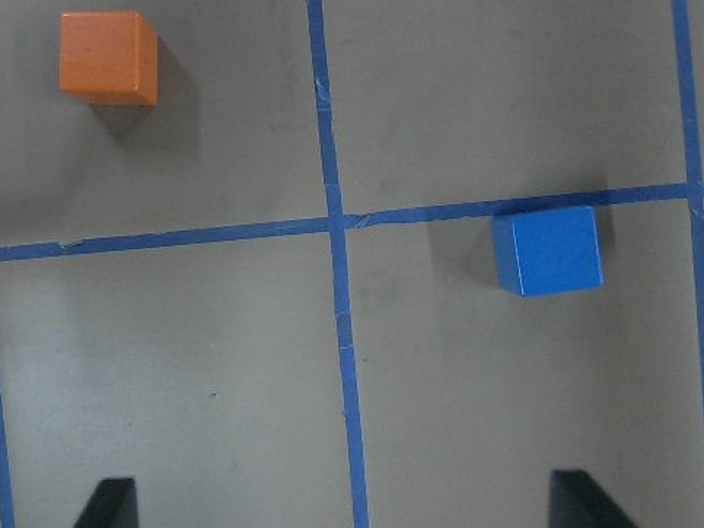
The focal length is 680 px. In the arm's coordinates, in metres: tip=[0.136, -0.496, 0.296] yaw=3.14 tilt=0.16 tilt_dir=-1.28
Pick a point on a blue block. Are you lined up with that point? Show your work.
Blue block: pixel (545, 248)
Where the gripper would land: (329, 346)
Error right in the picture ≈ 0.130 m
Error up in the picture ≈ 0.062 m
Picture right, in the arm's axes = (cos(yaw), sin(yaw)) = (cos(3.14), sin(3.14)) = (-1.000, 0.002)
Picture up, in the arm's axes = (-sin(yaw), cos(yaw)) = (-0.002, -1.000)
Move = error right × picture right + error up × picture up = 0.130 × (-1.000, 0.002) + 0.062 × (-0.002, -1.000) = (-0.130, -0.062) m
Goal = tip + move = (0.136, -0.496) + (-0.130, -0.062) = (0.006, -0.558) m
Length of the move = √((-0.130)² + (-0.062)²) = 0.144 m
Lined up (within 0.02 m)? 0.144 ≥ 0.02, so no
